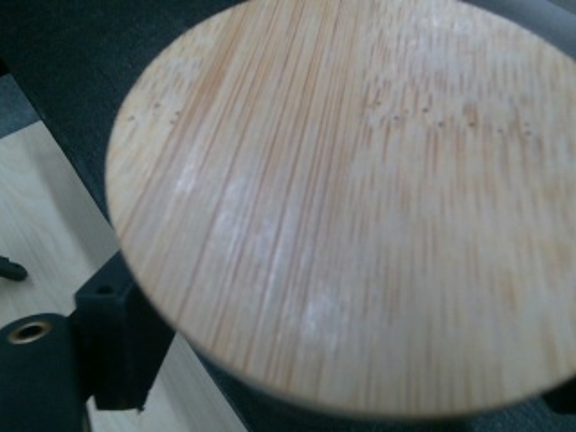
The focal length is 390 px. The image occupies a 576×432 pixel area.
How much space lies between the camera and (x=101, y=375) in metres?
0.080

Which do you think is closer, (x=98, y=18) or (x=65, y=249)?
(x=98, y=18)

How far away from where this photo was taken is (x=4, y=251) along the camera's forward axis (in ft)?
1.268

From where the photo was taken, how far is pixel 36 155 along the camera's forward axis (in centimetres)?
44.6

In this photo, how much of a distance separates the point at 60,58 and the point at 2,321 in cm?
27.7

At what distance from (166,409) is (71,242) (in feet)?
0.637

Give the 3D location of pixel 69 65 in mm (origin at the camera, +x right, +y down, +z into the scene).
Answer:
(-105, -73, 188)

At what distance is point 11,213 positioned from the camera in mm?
408

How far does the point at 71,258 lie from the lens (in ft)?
1.254

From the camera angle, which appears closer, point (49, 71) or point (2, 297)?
point (49, 71)

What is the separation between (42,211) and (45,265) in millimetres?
66

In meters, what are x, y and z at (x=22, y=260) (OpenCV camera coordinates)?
(-0.260, 0.043, 0.381)

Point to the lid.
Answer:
[387,207]

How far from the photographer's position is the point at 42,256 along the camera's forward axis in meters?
0.384

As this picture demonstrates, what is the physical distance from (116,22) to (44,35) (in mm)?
36

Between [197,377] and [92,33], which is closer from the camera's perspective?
[92,33]

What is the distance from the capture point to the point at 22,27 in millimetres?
203

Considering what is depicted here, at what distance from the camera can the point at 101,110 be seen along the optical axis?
17.3 centimetres
